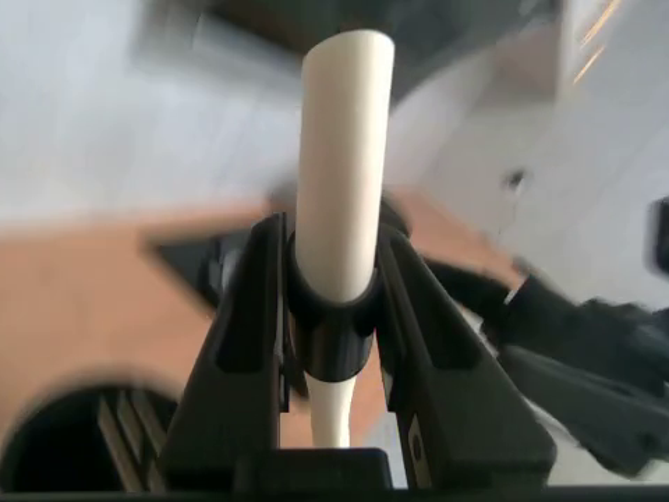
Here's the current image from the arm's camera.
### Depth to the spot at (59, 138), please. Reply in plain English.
Close to 59.9 cm.

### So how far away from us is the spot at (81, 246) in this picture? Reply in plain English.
Looks like 68.1 cm.

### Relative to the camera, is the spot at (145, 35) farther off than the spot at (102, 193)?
No.

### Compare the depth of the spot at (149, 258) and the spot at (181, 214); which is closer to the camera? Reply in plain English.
The spot at (149, 258), by the look of it.

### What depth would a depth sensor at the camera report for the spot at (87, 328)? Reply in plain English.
Depth: 57.0 cm.

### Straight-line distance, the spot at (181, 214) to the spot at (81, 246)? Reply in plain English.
Close to 22.8 cm.

